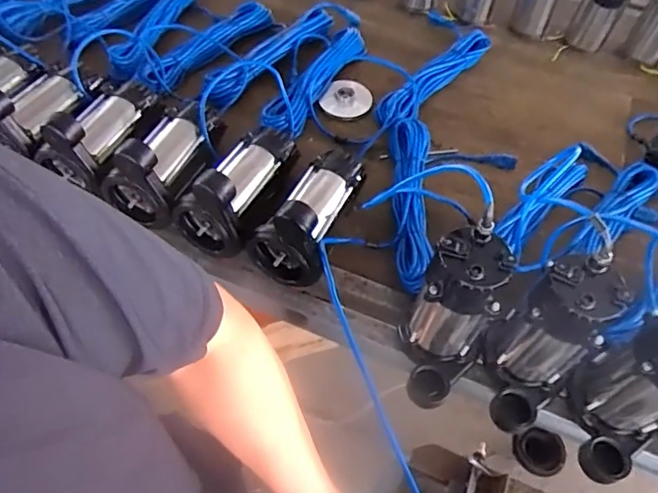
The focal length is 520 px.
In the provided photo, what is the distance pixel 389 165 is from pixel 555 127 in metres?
0.39

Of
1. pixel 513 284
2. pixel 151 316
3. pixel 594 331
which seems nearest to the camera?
pixel 151 316

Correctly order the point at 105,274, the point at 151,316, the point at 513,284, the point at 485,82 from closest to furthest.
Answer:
the point at 105,274, the point at 151,316, the point at 513,284, the point at 485,82

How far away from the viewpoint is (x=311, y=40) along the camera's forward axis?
1157mm

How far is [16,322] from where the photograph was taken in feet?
0.77

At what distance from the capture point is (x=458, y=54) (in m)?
1.14

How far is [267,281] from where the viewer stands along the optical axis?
850mm

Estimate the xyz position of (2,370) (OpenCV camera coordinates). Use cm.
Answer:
(-14.2, 5.4, 22.5)

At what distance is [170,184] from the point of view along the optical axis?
33.91 inches

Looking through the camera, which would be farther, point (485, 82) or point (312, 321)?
point (485, 82)

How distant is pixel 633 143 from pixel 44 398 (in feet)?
3.85

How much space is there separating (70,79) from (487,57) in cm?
91.2

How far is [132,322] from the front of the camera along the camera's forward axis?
1.030 ft

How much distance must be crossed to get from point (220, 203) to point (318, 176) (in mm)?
193

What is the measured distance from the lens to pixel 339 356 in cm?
161.6

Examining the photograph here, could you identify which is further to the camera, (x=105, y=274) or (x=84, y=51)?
(x=84, y=51)

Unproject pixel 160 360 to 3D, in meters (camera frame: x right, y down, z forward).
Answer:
(-0.114, 0.078, 0.352)

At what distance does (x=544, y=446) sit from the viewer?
1456mm

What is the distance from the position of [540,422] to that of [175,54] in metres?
0.97

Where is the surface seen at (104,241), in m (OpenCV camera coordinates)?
(-0.125, -0.003, 0.288)

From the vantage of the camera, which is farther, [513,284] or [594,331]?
[513,284]

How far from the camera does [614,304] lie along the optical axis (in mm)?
575

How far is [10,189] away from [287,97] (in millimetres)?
825
